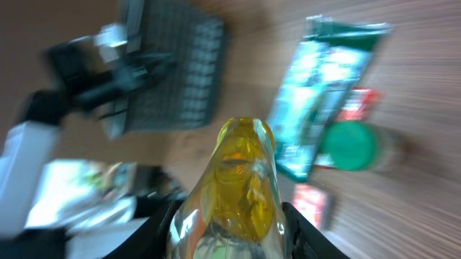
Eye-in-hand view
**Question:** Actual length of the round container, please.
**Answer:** 10.9 cm

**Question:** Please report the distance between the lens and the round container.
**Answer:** 27.8 cm

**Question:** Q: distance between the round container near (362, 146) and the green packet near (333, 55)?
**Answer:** 19.1 cm

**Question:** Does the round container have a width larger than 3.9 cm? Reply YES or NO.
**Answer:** YES

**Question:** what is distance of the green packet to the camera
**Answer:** 39.8 cm

